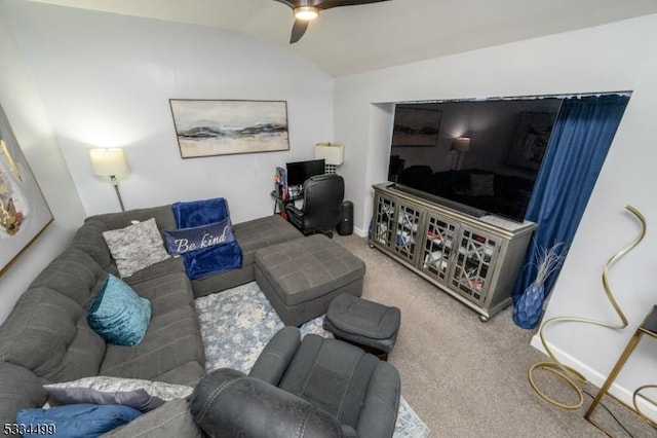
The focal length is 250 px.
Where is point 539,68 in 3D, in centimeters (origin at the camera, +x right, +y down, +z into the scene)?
(141, -101, 170)

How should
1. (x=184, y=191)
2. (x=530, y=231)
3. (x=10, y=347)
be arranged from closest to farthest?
(x=10, y=347), (x=530, y=231), (x=184, y=191)

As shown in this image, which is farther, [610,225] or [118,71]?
[118,71]

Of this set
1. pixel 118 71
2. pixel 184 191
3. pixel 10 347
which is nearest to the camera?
pixel 10 347

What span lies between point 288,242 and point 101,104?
226 cm

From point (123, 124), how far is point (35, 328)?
2.19 metres

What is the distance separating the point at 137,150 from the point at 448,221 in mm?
3277

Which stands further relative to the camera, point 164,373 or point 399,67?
point 399,67

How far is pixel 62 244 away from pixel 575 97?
401 cm

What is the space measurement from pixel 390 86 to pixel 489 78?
108 cm

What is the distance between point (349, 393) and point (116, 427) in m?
0.95

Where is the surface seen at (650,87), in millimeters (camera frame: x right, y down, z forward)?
(1628, -662, 1283)

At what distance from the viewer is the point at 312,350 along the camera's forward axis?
150cm

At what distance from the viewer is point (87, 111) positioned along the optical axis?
2438 mm

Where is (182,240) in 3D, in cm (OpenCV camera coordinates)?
(-142, 20, 246)

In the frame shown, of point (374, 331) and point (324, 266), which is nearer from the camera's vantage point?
point (374, 331)

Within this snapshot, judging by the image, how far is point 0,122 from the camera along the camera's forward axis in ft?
5.13

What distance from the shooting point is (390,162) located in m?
3.12

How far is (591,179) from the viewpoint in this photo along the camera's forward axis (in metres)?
1.84

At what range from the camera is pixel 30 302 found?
128 centimetres

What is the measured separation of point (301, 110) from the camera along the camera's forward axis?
3566 millimetres

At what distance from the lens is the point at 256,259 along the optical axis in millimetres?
2506

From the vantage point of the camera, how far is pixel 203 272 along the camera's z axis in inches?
94.0
